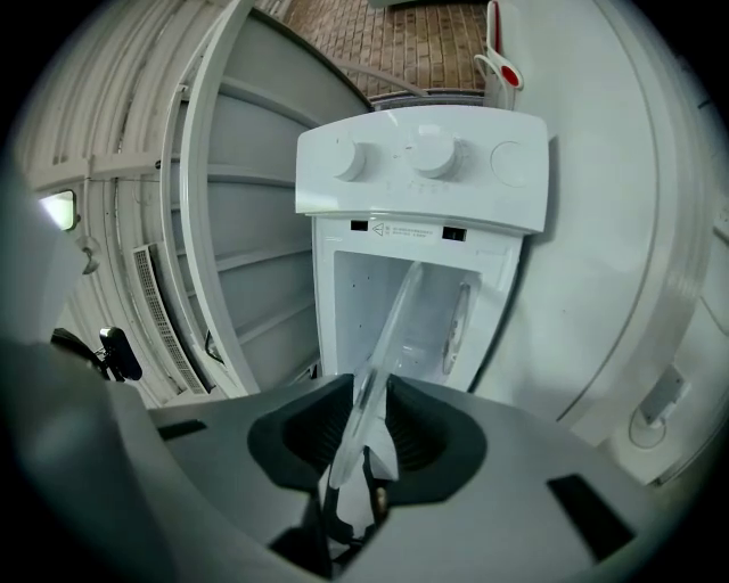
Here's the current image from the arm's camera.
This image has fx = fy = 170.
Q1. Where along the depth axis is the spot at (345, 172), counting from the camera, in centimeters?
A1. 13.4

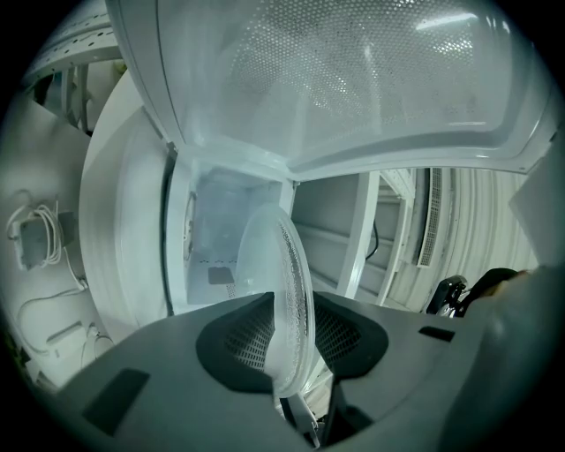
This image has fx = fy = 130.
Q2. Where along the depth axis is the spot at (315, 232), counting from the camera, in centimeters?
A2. 40.2

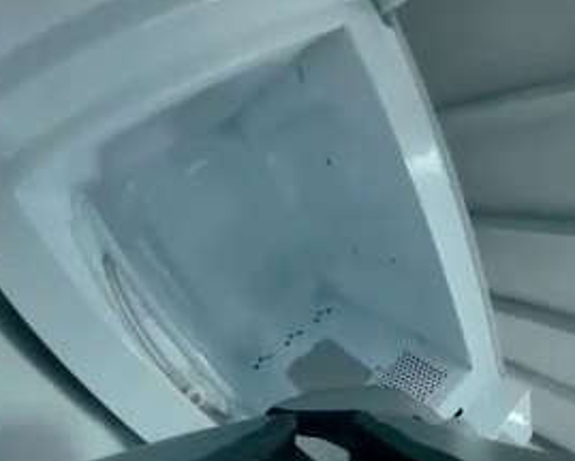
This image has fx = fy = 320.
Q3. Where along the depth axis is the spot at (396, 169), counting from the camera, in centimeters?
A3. 19.8

